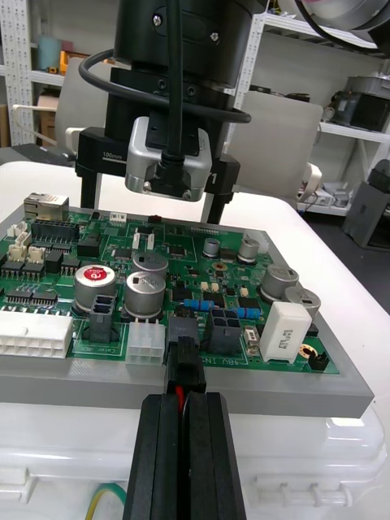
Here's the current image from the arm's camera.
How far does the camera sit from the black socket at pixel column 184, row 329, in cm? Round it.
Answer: 13 centimetres from the camera.
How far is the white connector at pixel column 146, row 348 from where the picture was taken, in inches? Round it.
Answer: Estimated at 5 inches.
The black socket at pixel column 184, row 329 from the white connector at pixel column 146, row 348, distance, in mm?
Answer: Just about 17 millimetres.
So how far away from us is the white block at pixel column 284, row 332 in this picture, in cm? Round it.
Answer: About 13 centimetres from the camera.
